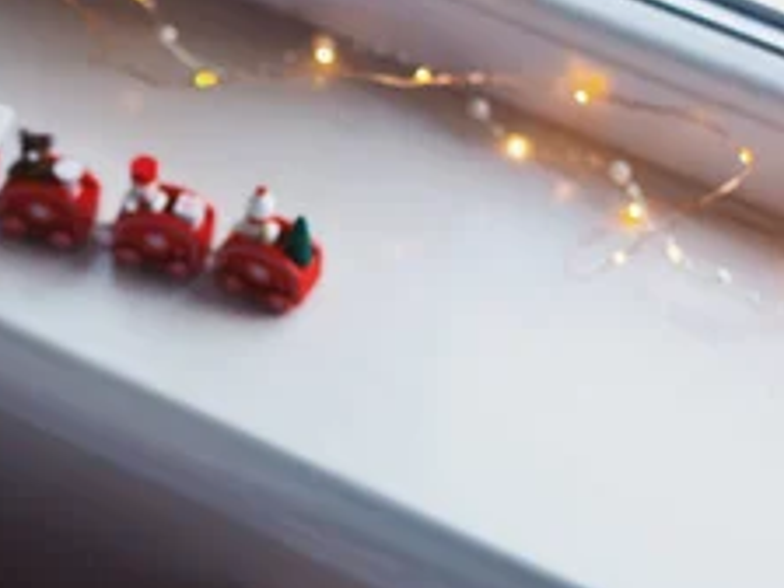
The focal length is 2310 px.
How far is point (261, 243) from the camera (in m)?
1.088
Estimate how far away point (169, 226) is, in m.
1.103
